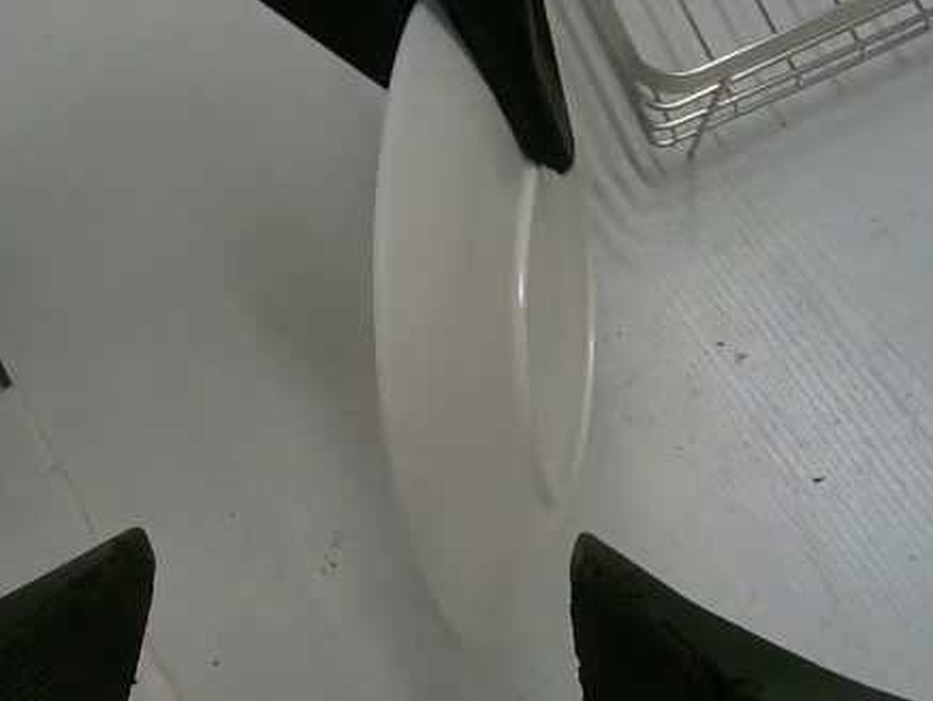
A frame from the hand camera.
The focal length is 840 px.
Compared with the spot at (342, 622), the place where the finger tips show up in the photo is higher.
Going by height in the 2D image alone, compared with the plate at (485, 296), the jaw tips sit lower.
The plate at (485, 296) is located 6.4 centimeters from the end effector's fingertips.
